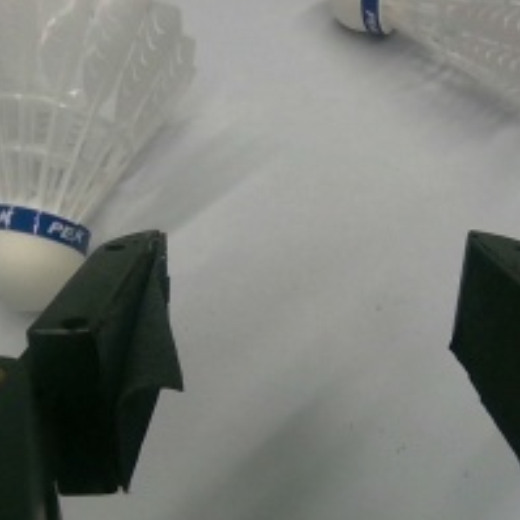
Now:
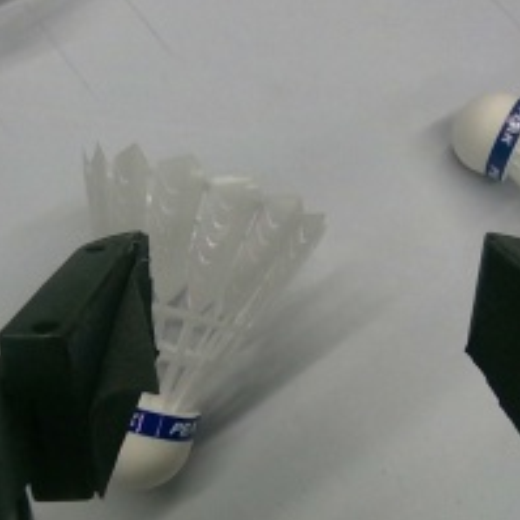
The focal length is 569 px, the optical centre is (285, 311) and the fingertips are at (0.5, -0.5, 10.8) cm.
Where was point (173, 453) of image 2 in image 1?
[62, 259]
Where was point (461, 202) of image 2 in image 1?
[348, 59]
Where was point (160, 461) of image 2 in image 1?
[49, 267]
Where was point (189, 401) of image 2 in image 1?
[69, 204]
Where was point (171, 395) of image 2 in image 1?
[47, 194]
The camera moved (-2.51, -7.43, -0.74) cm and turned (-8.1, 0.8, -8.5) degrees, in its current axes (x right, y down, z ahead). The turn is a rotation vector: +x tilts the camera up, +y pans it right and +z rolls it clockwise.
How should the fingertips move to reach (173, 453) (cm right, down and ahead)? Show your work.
Match in image 1: (62, 259)
Lens distortion: small
Corrected for the turn = (62, 259) rotated by (8.1, -0.8, 8.5) degrees = (63, 142)
Shift in y = 142 - 453 = -311 px
Pixels from centre = 142 - 311 = -169 px
Depth = (focal length × move down - pixels from centre × move ahead) / shift = (569 × (-7.43) - (-169) × (-0.74)) / (-311) = (-4227.67 - 125.06) / (-311) = -4352.73 / (-311) = 14.0 cm
Right of the camera = (x - centre x) × depth / focal length = (173 - 285) × 14.0 / 569 = -2.8 cm
Down from the camera = (y - centre y) × depth / focal length = (453 - 311) × 14.0 / 569 = 3.5 cm
From the fingertips = (right, down, depth) - fingertips = (-2.8, 3.5, 14.0) - (0.5, -0.5, 10.8) = (-3.3, 4.0, 3.2) cm
Between the fingers? no
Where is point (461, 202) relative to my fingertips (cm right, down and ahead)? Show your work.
Match in image 1: (348, 59)
Lens distortion: small
Corrected for the turn = (348, 59) rotated by (8.1, -0.8, 8.5) degrees = (390, -31)
Shift in y = -31 - 202 = -233 px
Pixels from centre = -31 - 311 = -342 px
Depth = (focal length × move down - pixels from centre × move ahead) / shift = (569 × (-7.43) - (-342) × (-0.74)) / (-233) = (-4227.67 - 253.08) / (-233) = -4480.75 / (-233) = 19.2 cm
Right of the camera = (x - centre x) × depth / focal length = (461 - 285) × 19.2 / 569 = 5.9 cm
Down from the camera = (y - centre y) × depth / focal length = (202 - 311) × 19.2 / 569 = -3.7 cm
From the fingertips = (right, down, depth) - fingertips = (5.9, -3.7, 19.2) - (0.5, -0.5, 10.8) = (5.4, -3.2, 8.4) cm
Between the fingers? no
